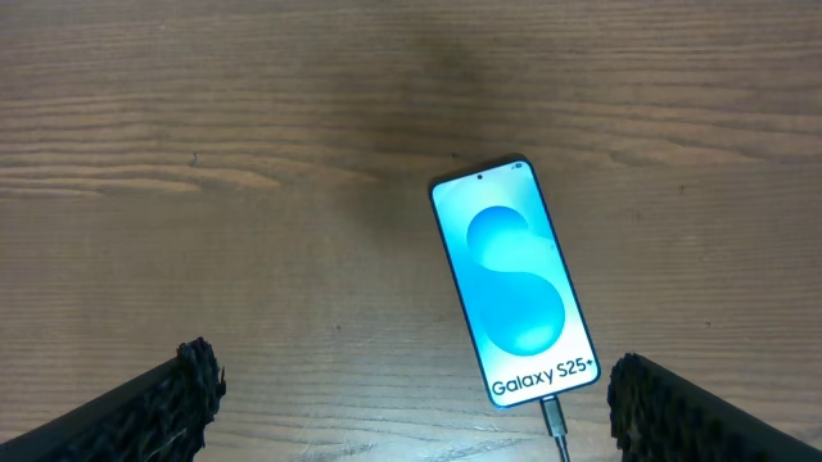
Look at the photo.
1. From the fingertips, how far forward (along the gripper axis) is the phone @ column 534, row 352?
Around 140 millimetres forward.
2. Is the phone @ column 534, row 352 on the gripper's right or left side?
Right, as far as I can tell.
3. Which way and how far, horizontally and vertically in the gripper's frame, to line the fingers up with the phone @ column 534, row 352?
Move 79 millimetres right and 119 millimetres down.
